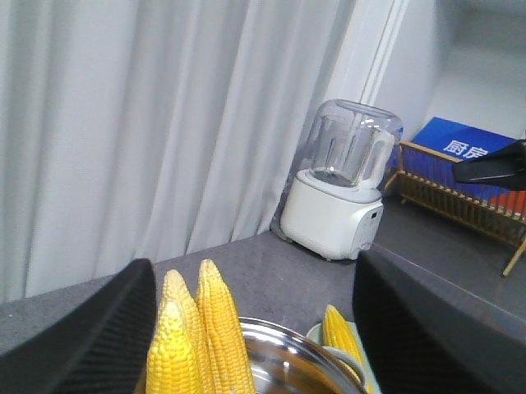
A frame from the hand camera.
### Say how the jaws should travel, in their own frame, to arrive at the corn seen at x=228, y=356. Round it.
You'd move 2cm to the left, 24cm down and 22cm forward.

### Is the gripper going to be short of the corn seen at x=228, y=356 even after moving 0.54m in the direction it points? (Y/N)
N

